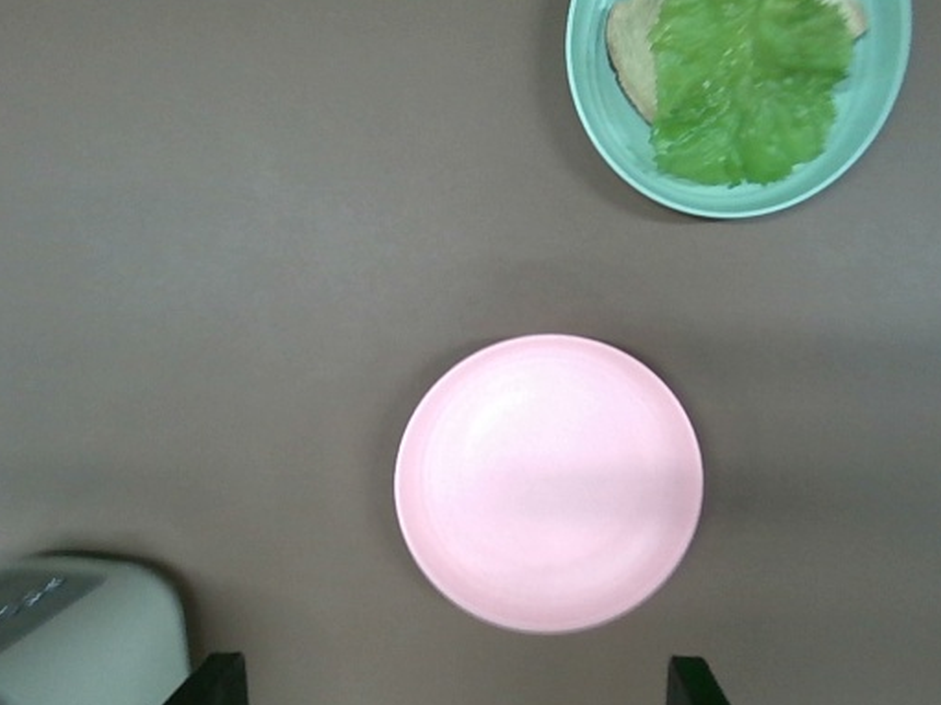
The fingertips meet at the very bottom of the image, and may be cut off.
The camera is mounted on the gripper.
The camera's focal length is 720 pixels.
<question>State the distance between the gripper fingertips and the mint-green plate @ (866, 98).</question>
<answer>Distance from the claw tips to the mint-green plate is estimated at 43.4 cm.</answer>
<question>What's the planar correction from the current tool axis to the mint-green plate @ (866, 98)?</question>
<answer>The sideways and vertical offset from the gripper's axis to the mint-green plate @ (866, 98) is 22.9 cm to the right and 23.7 cm up.</answer>
